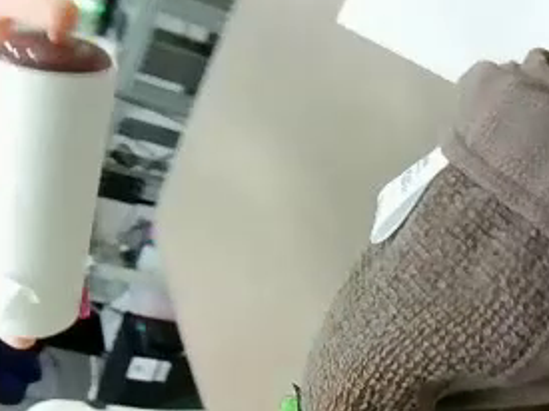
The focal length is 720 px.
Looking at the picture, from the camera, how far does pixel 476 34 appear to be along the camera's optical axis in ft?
1.010

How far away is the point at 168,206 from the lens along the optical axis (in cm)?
77.8

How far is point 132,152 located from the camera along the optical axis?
2.122m

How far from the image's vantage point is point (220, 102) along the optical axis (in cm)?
70.5

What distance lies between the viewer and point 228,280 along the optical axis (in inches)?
23.01

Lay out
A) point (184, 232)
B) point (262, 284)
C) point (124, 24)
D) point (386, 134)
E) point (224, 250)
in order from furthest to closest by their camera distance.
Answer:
point (124, 24) > point (184, 232) > point (224, 250) > point (262, 284) > point (386, 134)

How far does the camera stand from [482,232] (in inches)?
4.42

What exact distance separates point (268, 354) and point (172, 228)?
27.9 centimetres

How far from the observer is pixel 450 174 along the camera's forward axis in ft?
0.383

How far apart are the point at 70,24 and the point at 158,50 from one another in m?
2.049

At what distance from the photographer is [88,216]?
0.821 feet

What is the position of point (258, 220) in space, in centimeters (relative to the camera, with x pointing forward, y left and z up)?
(55.7, 1.2, -1.1)

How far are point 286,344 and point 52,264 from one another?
0.841 feet

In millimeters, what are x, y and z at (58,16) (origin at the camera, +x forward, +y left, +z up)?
(222, 69, 60)

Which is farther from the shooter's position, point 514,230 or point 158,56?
point 158,56

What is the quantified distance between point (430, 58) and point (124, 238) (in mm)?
2032

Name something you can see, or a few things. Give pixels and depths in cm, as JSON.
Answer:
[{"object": "fabric", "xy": [506, 270], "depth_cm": 11.0}]
